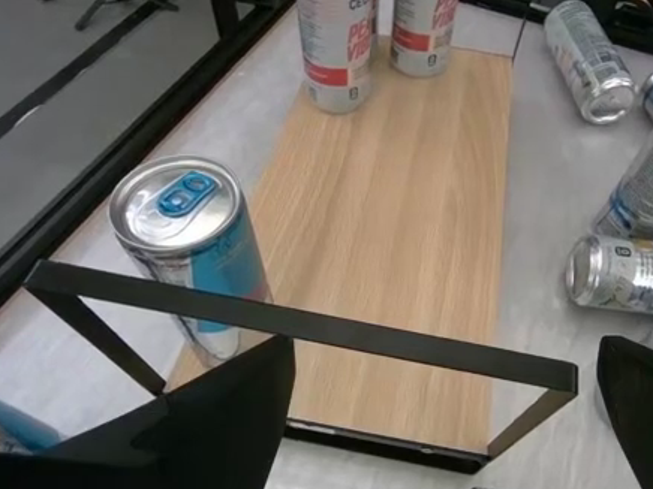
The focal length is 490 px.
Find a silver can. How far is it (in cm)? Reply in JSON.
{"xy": [595, 72], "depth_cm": 49.6}
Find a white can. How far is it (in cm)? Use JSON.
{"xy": [331, 47], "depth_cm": 37.6}
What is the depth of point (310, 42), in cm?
37.9
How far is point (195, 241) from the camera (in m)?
0.19
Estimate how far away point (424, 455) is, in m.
0.31
